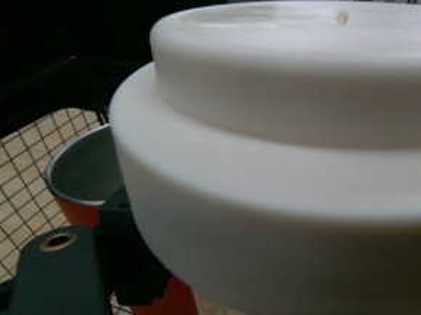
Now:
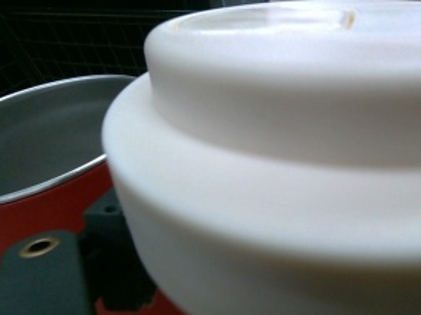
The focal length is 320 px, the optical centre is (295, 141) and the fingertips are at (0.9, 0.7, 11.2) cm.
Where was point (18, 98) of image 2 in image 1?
[93, 135]
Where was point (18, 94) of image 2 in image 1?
[93, 131]
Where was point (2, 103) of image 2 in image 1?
[83, 139]
